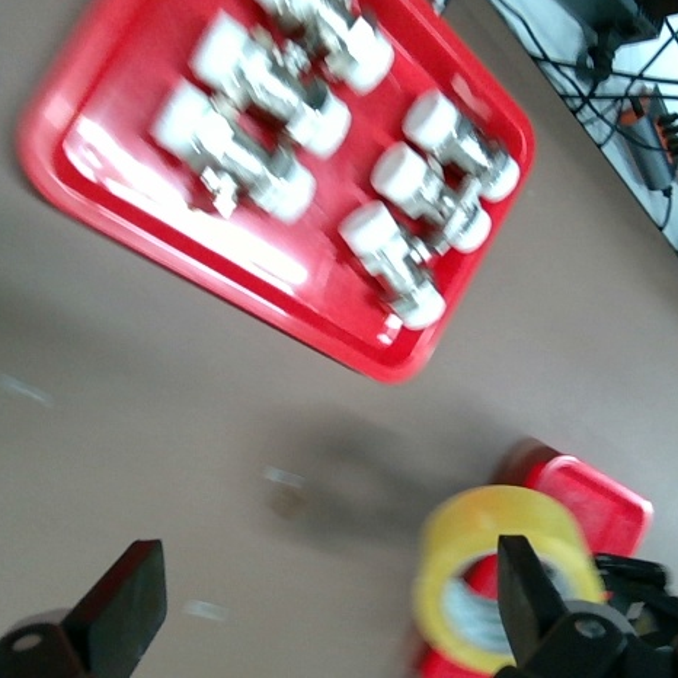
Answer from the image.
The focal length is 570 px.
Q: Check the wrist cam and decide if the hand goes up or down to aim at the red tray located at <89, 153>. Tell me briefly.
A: It's up.
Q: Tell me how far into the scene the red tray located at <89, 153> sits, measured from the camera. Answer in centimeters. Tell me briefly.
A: Roughly 35.6 centimetres from the viewpoint.
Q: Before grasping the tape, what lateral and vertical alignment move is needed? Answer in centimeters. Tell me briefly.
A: Roughly 6.8 centimetres right and 14.4 centimetres down.
